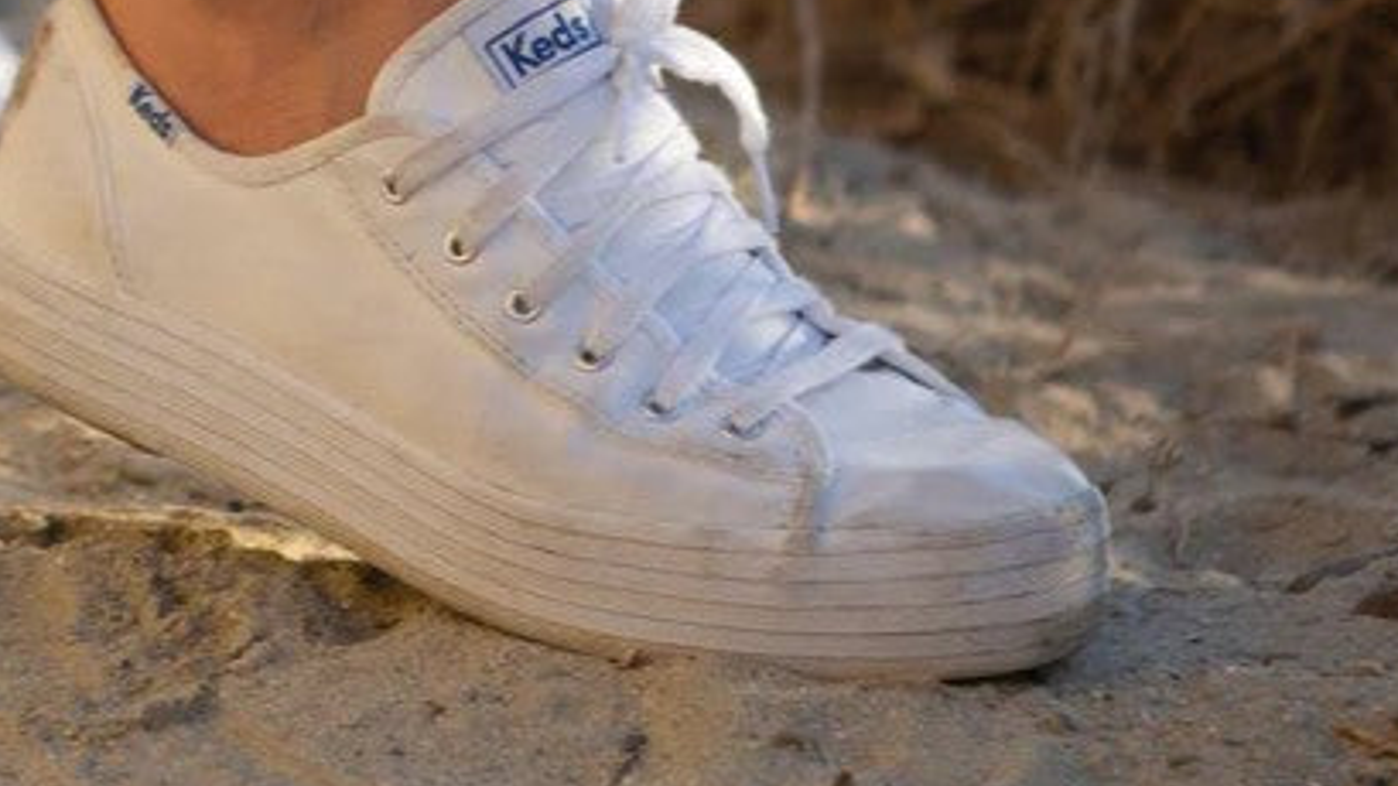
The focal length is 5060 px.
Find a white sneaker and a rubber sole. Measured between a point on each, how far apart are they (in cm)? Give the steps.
White sneaker: at (528, 343), depth ≈ 106.6 cm
Rubber sole: at (524, 538), depth ≈ 105.7 cm
Offset in the image plane ≈ 4.0 cm
Depth offset = 106.6 - 105.7 = 0.9 cm
Straight-line distance = √(offset in the image plane² + depth offset²) = √(4.0² + 0.9²) = 4.1 cm
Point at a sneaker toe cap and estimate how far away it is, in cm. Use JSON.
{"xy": [962, 483], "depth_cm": 103.9}
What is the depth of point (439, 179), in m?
1.07
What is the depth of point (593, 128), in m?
1.07
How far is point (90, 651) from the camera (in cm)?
106.9
